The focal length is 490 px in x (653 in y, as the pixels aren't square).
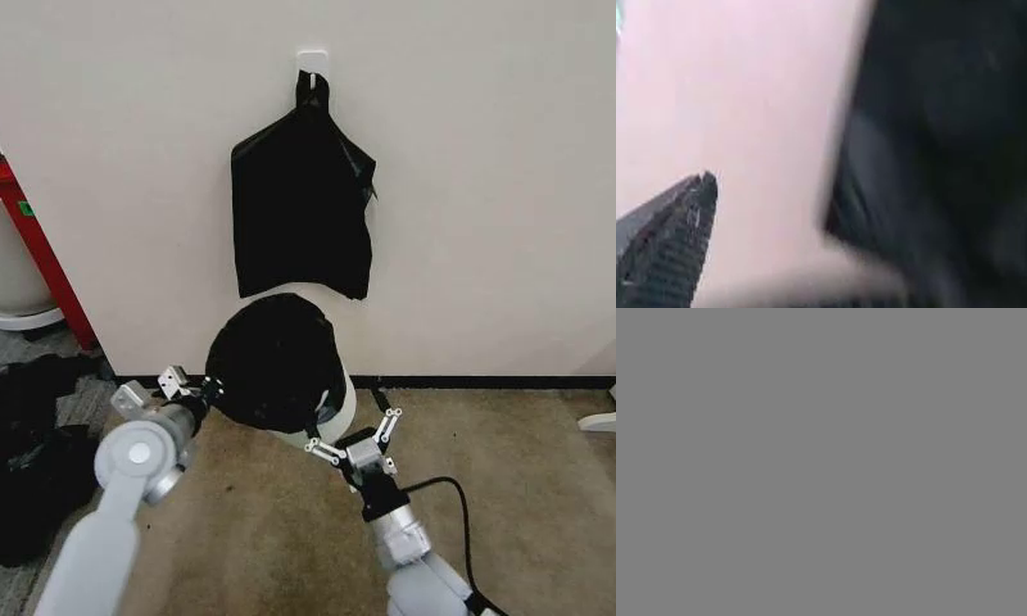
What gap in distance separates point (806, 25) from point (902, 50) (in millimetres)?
146

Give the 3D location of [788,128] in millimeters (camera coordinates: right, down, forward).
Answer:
(-37, -22, 572)

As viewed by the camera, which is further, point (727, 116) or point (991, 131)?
point (727, 116)

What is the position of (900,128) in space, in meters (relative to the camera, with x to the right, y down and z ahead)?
(0.076, -0.018, 0.467)

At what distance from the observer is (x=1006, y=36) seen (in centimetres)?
42.7

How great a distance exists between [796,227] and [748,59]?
0.541ft

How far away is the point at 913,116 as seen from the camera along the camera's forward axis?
0.462 meters

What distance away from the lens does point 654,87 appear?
0.677m

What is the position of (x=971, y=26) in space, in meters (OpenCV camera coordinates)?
(0.136, -0.087, 0.440)

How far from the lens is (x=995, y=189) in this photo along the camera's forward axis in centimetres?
43.3

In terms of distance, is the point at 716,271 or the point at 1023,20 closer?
the point at 1023,20

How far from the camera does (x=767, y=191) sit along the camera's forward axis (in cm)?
57.9

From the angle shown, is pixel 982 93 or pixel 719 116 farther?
pixel 719 116

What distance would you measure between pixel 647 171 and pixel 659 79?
93 mm

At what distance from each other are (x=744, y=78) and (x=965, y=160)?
11.26 inches

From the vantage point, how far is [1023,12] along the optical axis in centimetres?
42.0

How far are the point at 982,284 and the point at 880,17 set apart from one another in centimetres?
21.0

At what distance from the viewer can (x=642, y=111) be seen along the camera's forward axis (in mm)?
684

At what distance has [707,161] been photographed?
0.622 meters

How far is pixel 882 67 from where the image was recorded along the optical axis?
47.0 centimetres

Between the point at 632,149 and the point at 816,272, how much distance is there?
30.8 cm
